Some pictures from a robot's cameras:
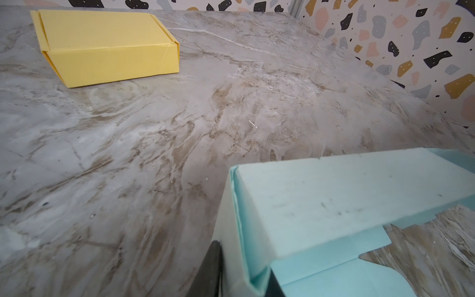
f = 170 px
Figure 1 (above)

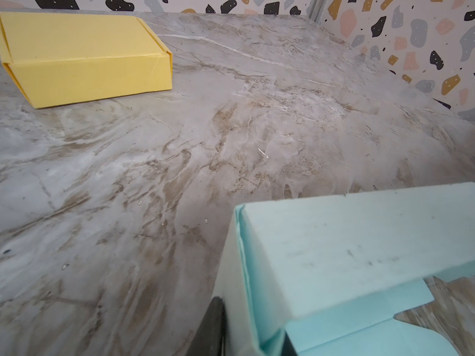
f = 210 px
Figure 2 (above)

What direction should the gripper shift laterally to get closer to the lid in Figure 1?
Left.
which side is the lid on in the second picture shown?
Left.
